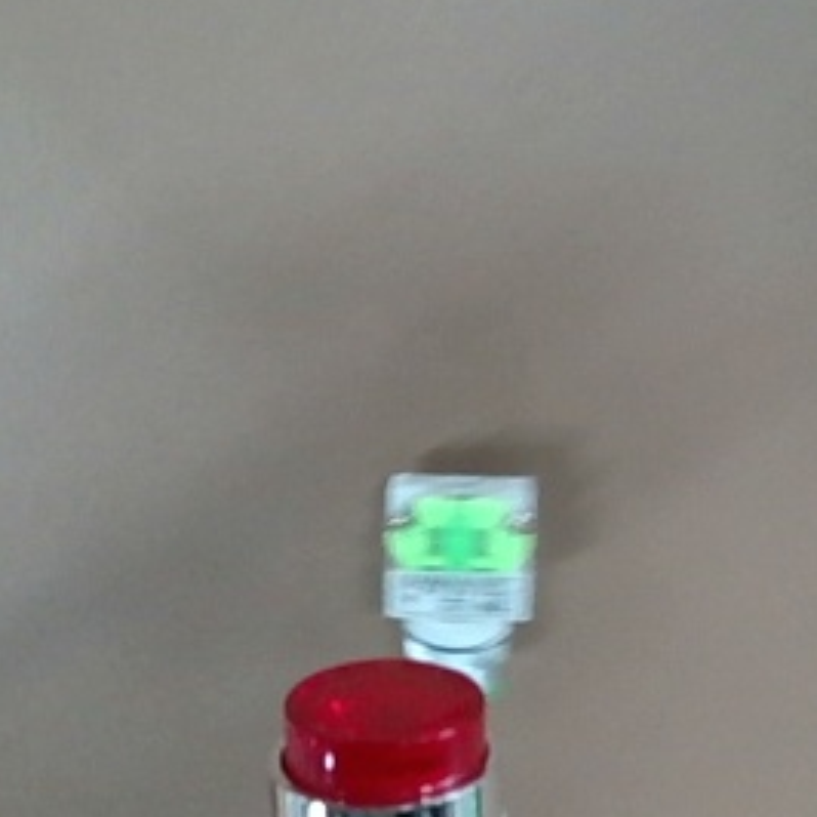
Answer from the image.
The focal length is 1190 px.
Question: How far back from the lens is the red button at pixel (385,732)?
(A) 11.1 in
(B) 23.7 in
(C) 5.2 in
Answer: (C) 5.2 in

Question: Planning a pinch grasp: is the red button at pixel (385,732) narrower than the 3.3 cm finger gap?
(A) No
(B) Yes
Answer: (B) Yes

